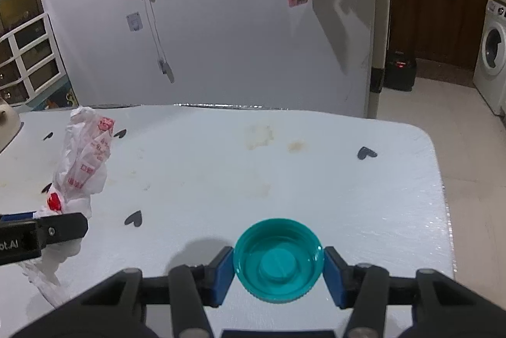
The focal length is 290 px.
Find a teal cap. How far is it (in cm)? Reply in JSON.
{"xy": [277, 259], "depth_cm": 13.0}
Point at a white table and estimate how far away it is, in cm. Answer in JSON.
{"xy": [352, 185], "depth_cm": 33.4}
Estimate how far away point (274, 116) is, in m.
0.448
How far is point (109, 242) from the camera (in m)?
0.299
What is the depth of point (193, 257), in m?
0.281
